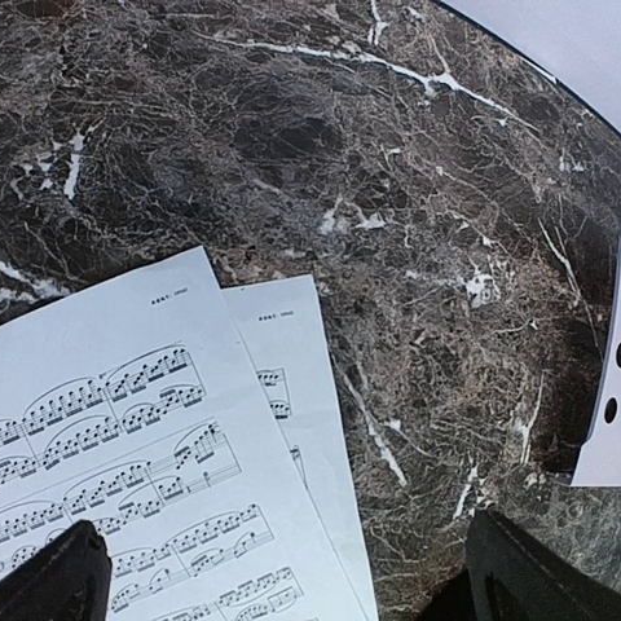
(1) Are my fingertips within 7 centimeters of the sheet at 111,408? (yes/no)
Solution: no
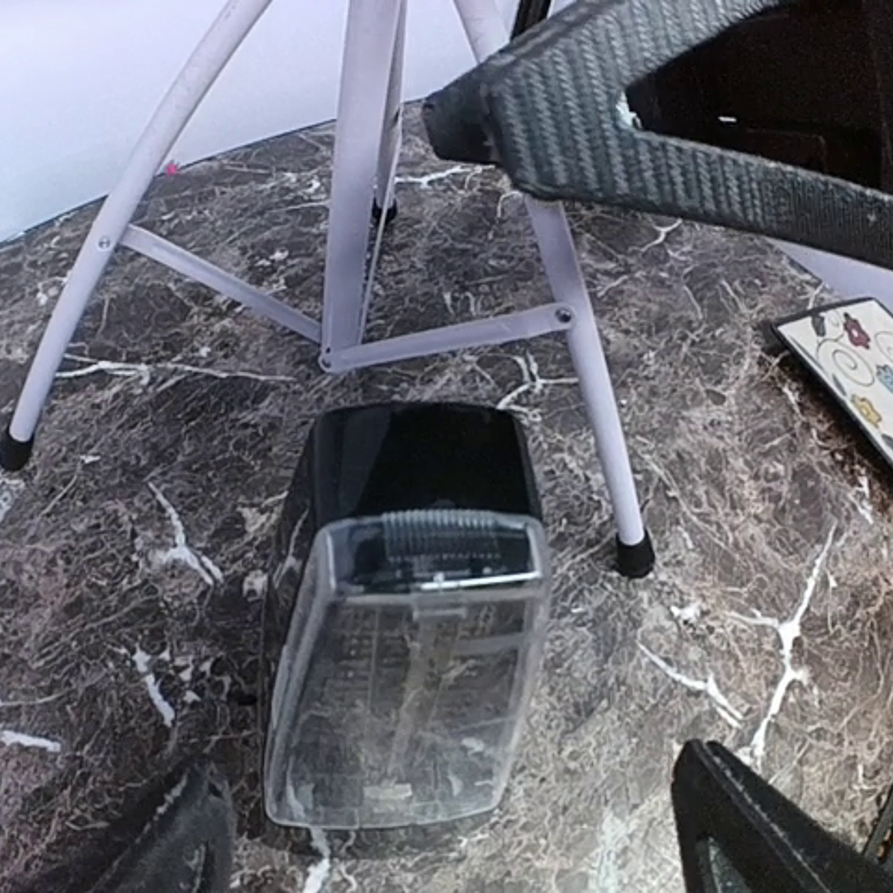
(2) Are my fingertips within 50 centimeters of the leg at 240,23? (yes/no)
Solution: yes
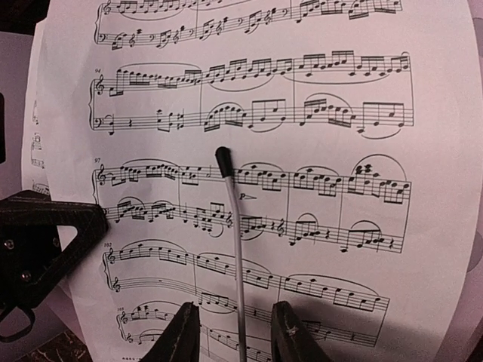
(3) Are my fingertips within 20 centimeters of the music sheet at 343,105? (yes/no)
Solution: yes
